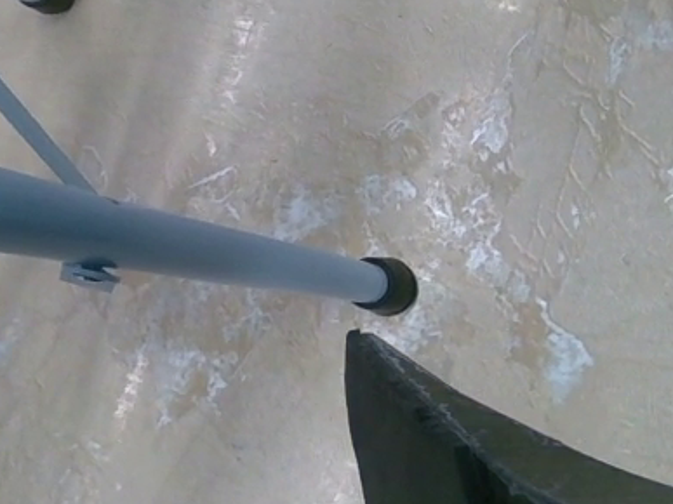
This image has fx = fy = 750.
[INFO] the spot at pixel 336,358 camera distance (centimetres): 28
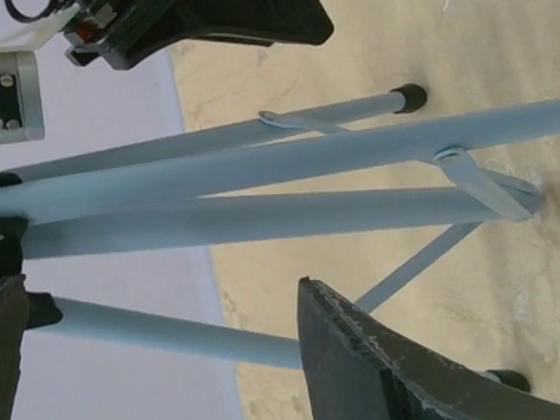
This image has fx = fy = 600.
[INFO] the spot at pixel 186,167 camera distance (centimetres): 18
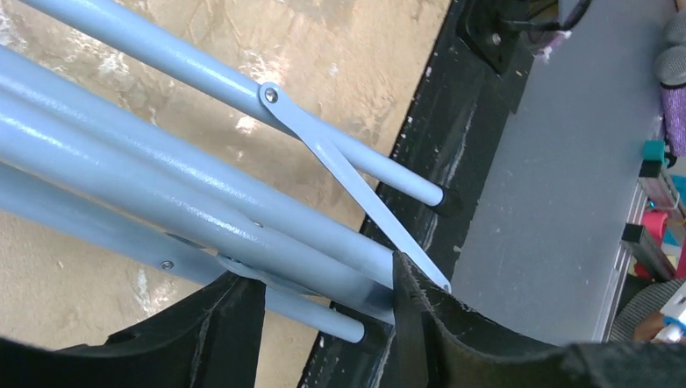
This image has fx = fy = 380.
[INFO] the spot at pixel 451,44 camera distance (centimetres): 30
